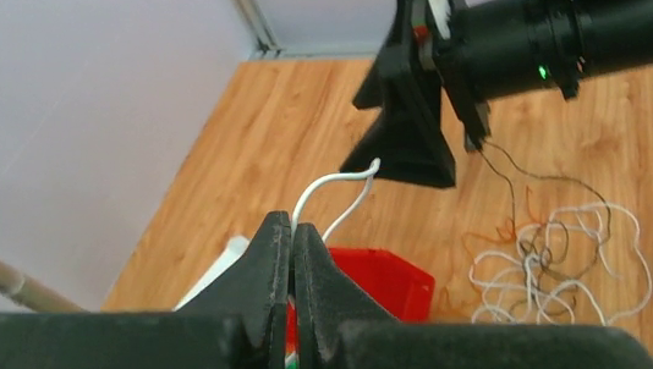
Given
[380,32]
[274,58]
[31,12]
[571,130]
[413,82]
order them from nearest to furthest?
[413,82]
[31,12]
[571,130]
[380,32]
[274,58]

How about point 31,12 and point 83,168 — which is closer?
point 31,12

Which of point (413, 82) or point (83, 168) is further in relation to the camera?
point (83, 168)

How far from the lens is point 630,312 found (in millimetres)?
518

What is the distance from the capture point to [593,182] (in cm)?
60.8

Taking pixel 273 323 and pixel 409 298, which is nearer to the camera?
pixel 273 323

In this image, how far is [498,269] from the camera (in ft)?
1.917

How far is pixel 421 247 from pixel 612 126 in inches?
10.66

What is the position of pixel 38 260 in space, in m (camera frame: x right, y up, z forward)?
(-0.355, -0.094, 0.630)

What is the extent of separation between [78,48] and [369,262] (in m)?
0.452

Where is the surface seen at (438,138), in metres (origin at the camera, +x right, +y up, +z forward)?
(0.062, 0.026, 0.299)

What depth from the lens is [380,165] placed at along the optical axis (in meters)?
0.341

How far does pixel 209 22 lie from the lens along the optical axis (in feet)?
2.866

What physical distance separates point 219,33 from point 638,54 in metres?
0.753

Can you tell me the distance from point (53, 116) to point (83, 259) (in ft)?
0.640

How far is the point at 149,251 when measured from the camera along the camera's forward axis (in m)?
0.758

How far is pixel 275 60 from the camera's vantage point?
3.199ft

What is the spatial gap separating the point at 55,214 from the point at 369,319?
664mm

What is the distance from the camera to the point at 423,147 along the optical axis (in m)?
0.312

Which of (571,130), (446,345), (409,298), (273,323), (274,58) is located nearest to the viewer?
(446,345)

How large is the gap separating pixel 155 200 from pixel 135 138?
0.349 ft

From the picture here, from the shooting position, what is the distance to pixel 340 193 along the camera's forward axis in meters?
0.712

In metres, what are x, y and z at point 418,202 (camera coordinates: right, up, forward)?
(0.113, -0.022, 0.665)
